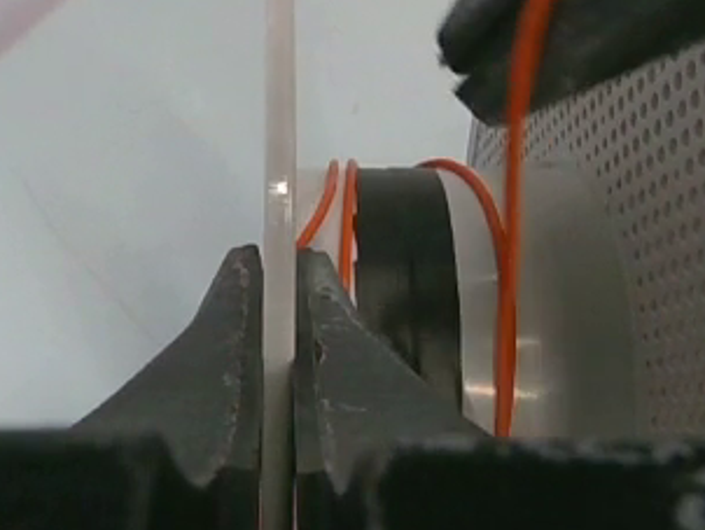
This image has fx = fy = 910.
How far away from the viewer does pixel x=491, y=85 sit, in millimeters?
115

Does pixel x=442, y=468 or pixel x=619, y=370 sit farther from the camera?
pixel x=619, y=370

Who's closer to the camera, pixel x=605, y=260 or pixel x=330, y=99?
pixel x=605, y=260

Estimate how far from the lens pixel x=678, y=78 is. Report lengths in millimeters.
163

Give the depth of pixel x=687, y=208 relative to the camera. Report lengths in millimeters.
162

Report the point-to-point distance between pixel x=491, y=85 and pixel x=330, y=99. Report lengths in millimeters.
376

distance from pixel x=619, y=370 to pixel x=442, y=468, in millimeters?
154

